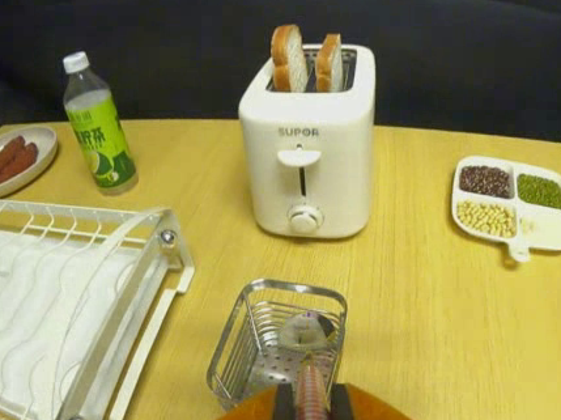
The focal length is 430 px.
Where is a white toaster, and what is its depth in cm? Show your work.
Pixel: (309, 130)
Endpoints: (245, 139), (373, 142)
Apparent span = √((373 - 245)² + (142 - 139)²) = 128 px
Real span ≈ 11.0 cm
Depth = focal length · real span / apparent span = 430 · 11.0 / 128 = 37.0 cm
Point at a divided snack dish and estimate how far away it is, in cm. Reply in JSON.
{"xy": [494, 212], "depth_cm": 43.3}
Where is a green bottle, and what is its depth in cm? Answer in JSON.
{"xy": [88, 101], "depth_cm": 41.5}
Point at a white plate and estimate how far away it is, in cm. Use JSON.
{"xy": [35, 134], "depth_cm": 60.9}
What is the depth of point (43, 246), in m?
0.412
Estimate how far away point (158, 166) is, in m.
0.551
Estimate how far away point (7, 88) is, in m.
0.670
